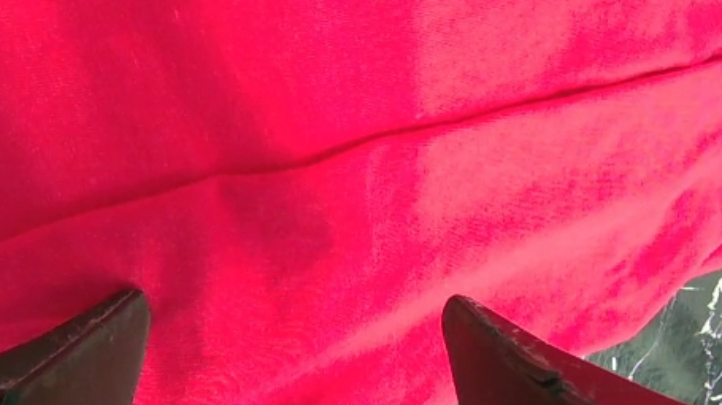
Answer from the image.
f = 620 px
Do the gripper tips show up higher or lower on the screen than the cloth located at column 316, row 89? Lower.
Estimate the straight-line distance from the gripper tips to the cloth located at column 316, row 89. 5.3 centimetres.
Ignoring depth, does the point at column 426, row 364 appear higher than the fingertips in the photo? No.
